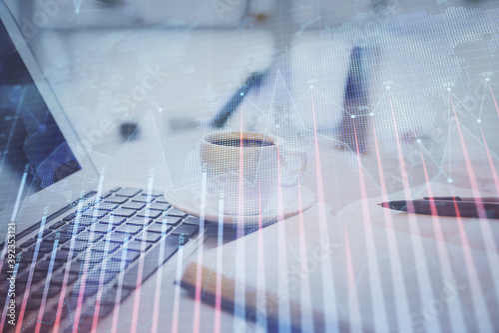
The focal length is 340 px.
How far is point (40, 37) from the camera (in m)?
0.505
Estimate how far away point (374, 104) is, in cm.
38.0
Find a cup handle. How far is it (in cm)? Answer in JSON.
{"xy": [300, 170], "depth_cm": 36.0}
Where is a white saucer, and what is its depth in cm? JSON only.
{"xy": [249, 220], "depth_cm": 33.1}
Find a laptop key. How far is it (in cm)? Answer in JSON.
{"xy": [149, 264], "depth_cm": 31.9}
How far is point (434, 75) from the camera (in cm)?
38.0
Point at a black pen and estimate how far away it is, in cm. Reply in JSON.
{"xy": [238, 98], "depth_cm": 42.1}
